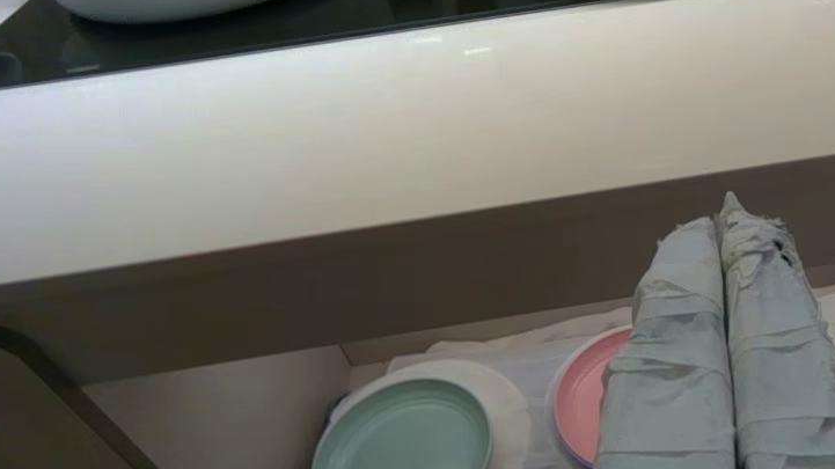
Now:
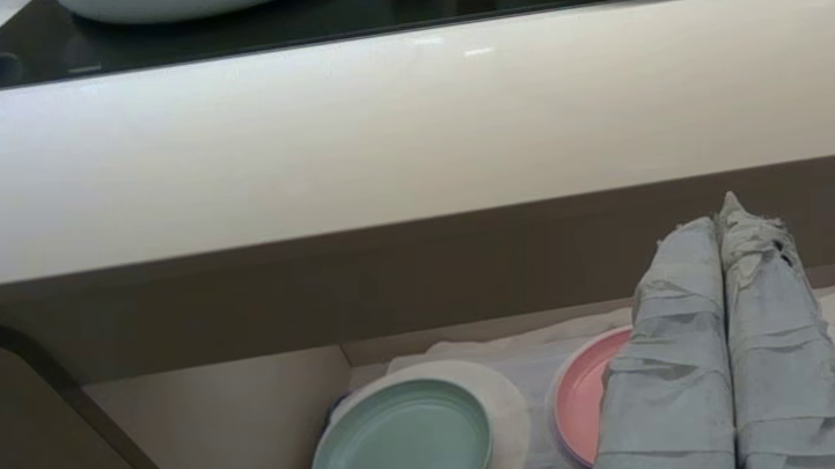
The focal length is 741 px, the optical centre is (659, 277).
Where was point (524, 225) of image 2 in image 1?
[523, 224]
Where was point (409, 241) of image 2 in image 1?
[408, 241]
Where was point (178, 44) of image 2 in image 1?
[177, 44]
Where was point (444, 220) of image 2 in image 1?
[443, 220]
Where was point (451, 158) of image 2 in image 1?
[450, 157]
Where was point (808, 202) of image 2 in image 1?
[809, 201]
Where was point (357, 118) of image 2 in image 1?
[356, 118]
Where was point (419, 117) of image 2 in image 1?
[419, 117]
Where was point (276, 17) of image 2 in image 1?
[275, 17]
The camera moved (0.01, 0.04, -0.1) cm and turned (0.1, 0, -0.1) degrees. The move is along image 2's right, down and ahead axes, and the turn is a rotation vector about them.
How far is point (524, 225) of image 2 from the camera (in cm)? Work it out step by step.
Match in image 1: (523, 224)
Lens distortion: small
With the camera's turn undone = (523, 224) rotated by (-0.1, 0, 0.1) degrees = (523, 225)
Shift in x = 523 - 524 = -1 px, too small to triangulate
Depth: about 44.4 cm
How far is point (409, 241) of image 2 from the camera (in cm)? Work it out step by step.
Match in image 1: (408, 241)
Lens distortion: small
With the camera's turn undone = (408, 241) rotated by (-0.1, 0, 0.1) degrees = (408, 242)
Shift in x = 408 - 409 = -1 px, too small to triangulate
Depth: about 44.0 cm
